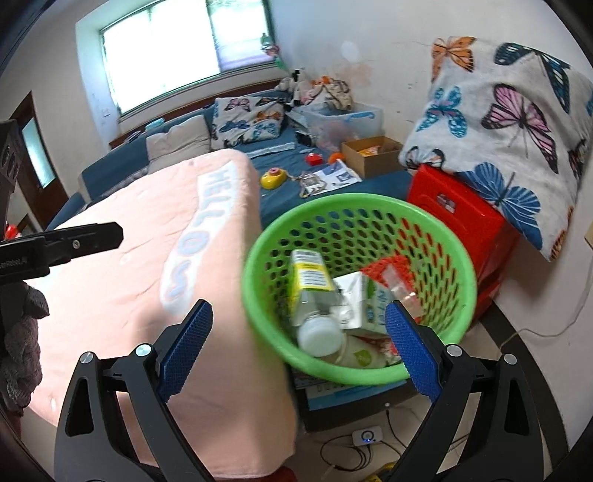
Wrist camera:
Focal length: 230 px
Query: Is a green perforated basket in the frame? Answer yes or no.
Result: Yes.
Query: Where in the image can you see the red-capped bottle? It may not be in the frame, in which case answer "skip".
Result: skip
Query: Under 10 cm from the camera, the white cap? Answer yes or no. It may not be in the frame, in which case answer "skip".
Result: No.
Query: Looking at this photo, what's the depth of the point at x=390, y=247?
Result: 35.5 cm.
